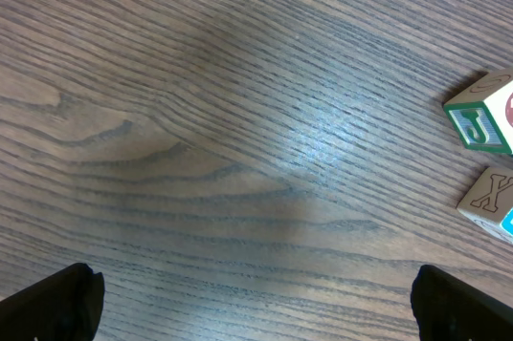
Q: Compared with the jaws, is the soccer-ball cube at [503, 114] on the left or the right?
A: right
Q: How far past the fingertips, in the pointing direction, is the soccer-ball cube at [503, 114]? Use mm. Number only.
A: 65
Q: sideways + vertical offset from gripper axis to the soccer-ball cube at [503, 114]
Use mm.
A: 117 to the right, then 35 up
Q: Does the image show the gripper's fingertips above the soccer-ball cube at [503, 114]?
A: no
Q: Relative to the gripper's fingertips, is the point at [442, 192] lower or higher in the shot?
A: higher
